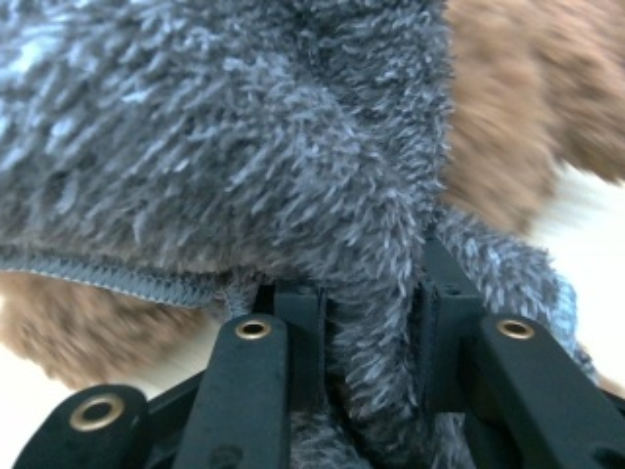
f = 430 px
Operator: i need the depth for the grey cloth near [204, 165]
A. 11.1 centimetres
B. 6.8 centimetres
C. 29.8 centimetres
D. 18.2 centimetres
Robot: B
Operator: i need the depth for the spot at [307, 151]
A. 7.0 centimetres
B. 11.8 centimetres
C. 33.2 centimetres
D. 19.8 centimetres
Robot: A
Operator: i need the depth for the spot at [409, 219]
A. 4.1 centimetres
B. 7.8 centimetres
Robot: B
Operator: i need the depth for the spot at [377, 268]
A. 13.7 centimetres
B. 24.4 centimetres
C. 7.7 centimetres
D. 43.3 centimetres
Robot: C
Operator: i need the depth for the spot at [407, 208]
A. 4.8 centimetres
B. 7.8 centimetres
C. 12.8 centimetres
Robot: B
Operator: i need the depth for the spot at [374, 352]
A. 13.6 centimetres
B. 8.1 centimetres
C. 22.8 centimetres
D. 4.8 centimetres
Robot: B
